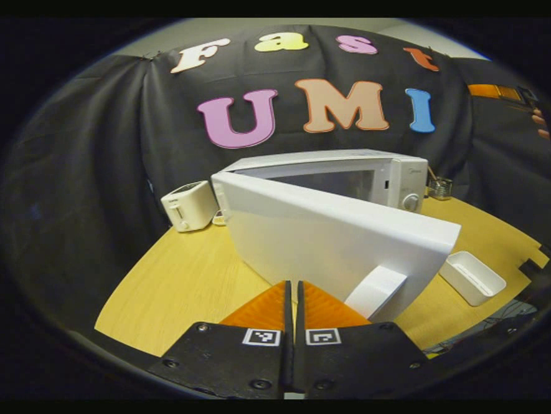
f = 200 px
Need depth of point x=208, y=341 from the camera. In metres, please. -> 0.062 m
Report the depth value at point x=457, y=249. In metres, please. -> 0.309 m
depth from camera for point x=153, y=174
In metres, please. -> 0.788 m
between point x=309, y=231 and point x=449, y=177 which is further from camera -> Point x=449, y=177
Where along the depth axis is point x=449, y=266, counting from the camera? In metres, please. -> 0.244 m
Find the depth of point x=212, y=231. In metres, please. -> 0.627 m
